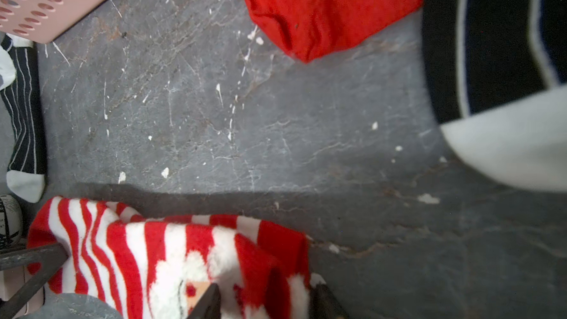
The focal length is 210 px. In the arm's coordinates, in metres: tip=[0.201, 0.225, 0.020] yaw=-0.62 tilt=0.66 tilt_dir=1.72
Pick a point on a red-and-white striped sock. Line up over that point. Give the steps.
Red-and-white striped sock: at (148, 264)
Where the gripper would land: (271, 293)
Error right in the image ≈ -0.068 m
Error up in the image ≈ 0.003 m
Image right, in the arm's axes = (cos(yaw), sin(yaw)) = (cos(-0.62), sin(-0.62)) = (0.814, -0.581)
Image up, in the arm's axes = (-sin(yaw), cos(yaw)) = (0.581, 0.814)
Move = error right × image right + error up × image up = -0.068 × (0.814, -0.581) + 0.003 × (0.581, 0.814) = (-0.054, 0.042) m
New position = tip + move = (0.201, 0.225) + (-0.054, 0.042) = (0.147, 0.267) m
Length of the move = √((-0.054)² + 0.042²) = 0.068 m
Lined up already (within 0.02 m)? 0.068 ≥ 0.02, so no
